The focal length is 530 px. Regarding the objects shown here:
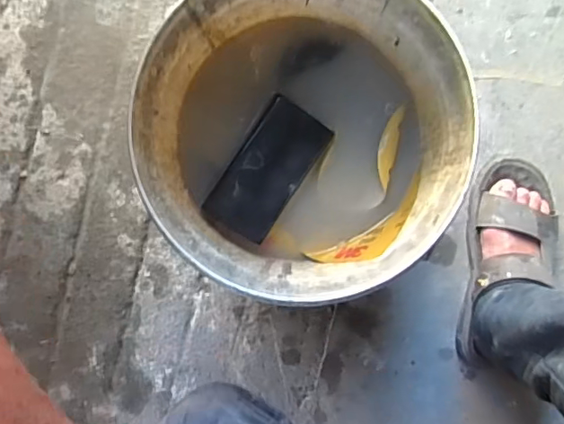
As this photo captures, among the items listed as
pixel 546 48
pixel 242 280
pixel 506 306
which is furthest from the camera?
pixel 546 48

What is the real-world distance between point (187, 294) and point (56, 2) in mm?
388

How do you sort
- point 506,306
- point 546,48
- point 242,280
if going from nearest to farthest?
point 242,280 < point 506,306 < point 546,48

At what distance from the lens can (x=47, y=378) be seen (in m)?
0.66

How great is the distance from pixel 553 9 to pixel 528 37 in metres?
0.04

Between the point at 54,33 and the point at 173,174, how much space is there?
0.30 metres

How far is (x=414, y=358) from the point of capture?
2.195 ft

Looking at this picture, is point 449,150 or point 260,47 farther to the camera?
point 260,47

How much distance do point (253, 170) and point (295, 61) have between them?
0.368ft

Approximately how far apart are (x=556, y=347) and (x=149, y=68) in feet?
1.41

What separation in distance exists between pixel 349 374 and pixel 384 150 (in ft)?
0.99

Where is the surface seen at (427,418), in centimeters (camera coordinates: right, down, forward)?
(18.4, 26.2, 67.4)

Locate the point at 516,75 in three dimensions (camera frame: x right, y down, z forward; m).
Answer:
(0.284, -0.165, 0.641)

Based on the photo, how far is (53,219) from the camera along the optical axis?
65.1 centimetres

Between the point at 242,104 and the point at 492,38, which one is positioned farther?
the point at 492,38

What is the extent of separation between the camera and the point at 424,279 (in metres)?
0.66

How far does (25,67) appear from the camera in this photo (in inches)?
25.48

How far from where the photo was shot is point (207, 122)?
20.28 inches

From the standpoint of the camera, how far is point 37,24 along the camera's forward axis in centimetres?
64.2

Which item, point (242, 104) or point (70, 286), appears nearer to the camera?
point (242, 104)

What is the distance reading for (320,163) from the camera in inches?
20.42

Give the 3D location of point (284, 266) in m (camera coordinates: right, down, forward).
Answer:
(0.002, 0.051, 0.502)

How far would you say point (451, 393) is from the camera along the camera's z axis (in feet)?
2.21
